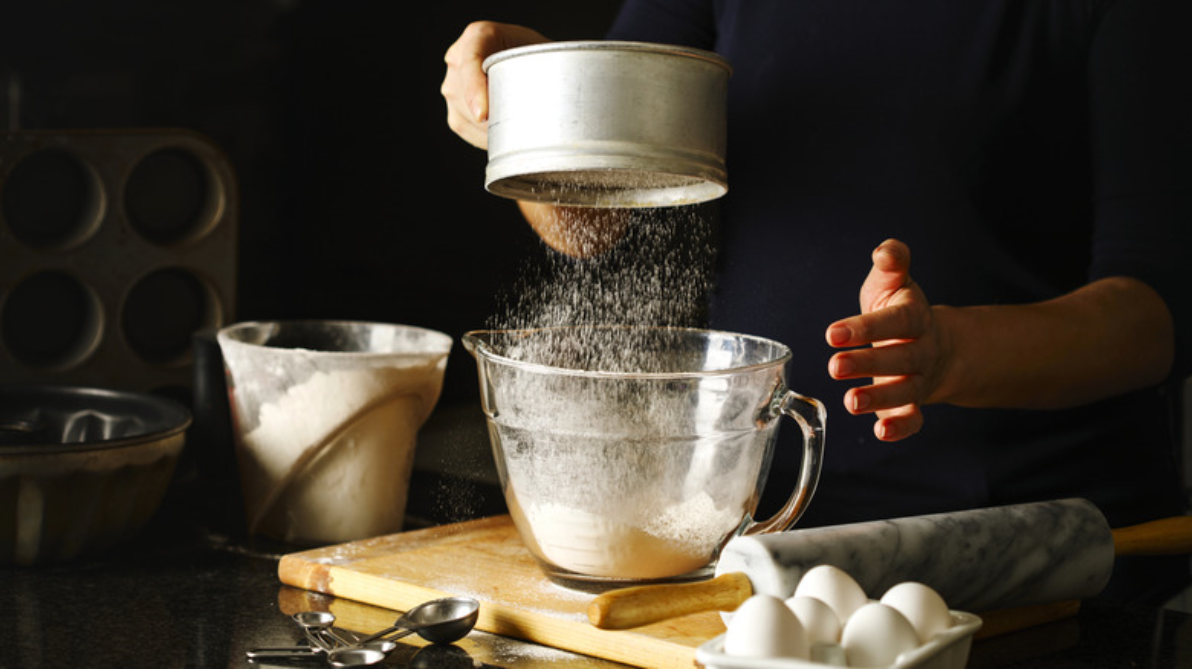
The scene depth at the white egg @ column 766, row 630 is 84.1 cm.
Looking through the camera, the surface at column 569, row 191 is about 120.0 cm away.
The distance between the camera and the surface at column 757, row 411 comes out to 110.0 cm.
